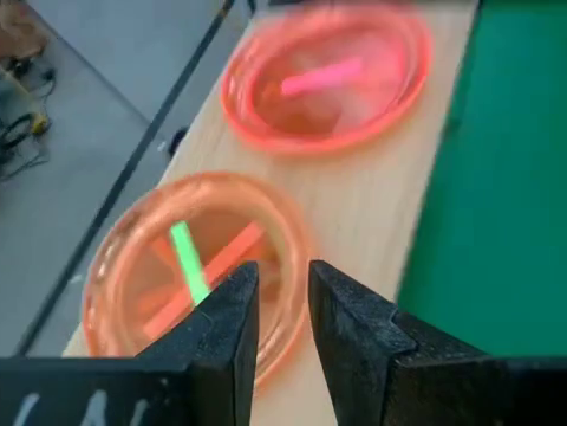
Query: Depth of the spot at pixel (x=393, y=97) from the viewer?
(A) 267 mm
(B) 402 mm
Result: (A) 267 mm
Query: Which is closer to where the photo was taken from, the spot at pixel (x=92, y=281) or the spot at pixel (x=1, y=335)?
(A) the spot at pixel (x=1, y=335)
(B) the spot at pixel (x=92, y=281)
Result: (B) the spot at pixel (x=92, y=281)
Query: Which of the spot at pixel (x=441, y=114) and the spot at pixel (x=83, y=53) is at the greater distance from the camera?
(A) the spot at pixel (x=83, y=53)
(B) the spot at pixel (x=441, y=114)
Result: (A) the spot at pixel (x=83, y=53)
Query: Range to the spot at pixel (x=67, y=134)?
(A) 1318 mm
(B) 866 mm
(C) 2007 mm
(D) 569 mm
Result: (C) 2007 mm
